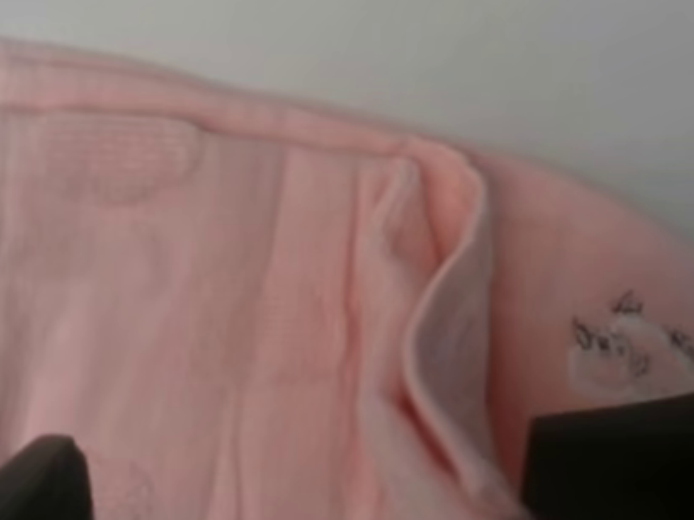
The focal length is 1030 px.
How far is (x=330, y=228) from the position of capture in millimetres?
276

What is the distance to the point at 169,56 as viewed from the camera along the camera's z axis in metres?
0.26

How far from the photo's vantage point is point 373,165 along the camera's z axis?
0.931ft

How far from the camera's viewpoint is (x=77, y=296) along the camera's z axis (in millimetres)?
254

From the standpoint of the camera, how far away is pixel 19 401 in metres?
0.25

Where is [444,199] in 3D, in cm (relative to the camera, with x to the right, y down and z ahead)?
(2.8, -1.7, 29.2)

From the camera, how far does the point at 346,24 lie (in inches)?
11.17

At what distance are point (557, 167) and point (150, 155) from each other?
13.6 cm

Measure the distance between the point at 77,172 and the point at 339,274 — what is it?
0.241 ft

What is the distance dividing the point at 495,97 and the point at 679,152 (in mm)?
82

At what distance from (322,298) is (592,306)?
9.1 centimetres

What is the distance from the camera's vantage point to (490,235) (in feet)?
0.98

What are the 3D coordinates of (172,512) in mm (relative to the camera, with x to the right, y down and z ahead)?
(-45, 65, 271)

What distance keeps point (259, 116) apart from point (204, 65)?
0.063 feet

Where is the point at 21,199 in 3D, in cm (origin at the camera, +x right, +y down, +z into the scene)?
(-7.8, -1.5, 25.2)

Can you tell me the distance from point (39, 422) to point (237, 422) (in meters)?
0.05

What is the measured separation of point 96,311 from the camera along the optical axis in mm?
255

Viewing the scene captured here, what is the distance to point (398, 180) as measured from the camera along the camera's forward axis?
284 millimetres

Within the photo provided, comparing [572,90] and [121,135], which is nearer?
[121,135]
